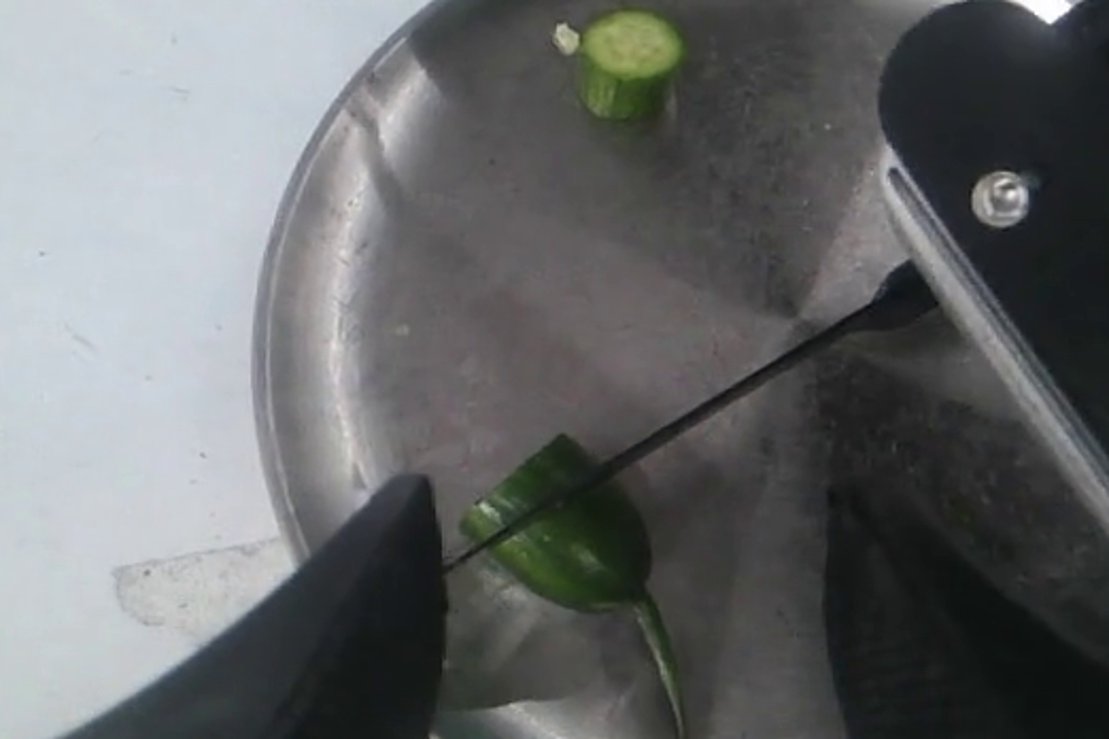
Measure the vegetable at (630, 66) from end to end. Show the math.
Physical size ≈ 3.1 cm
Endpoints: (630, 11), (630, 119)
Apparent size = 119 − 11 = 108 px
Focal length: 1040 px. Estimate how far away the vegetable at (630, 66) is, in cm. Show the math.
Distance = focal length × physical size ÷ apparent size = 1040 × 3.1 ÷ 108 = 29.9 cm
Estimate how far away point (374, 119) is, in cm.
28.6
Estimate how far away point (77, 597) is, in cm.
22.1
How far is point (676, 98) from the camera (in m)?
0.298
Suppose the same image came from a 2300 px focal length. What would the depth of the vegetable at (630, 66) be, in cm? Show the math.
Distance = focal length × physical size ÷ apparent size = 2300 × 3.1 ÷ 108 = 66.0 cm
